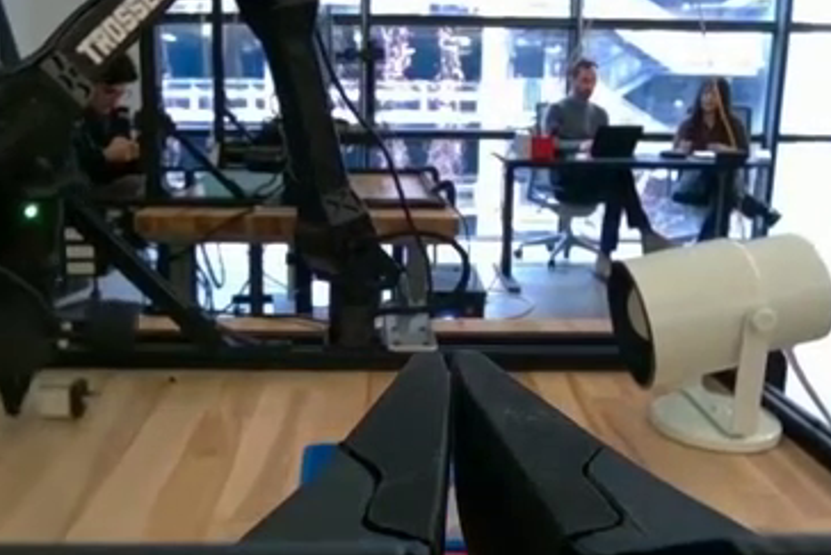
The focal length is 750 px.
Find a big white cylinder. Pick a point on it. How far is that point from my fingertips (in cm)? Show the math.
Where the fingertips would meet: pixel (462, 391), depth ≈ 10.9 cm
Big white cylinder: pixel (727, 318), depth ≈ 56.4 cm
Forward = object depth - fingertip depth = 56.4 - 10.9 = 45.5 cm
Right of the fingertips ≈ 24.6 cm
Down from the fingertips ≈ 2.2 cm
Distance = √(forward² + right² + down²) = √(45.5² + 24.6² + 2.2²) = 51.8 cm
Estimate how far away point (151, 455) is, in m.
0.570
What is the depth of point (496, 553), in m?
0.080
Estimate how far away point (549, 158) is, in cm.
376.6
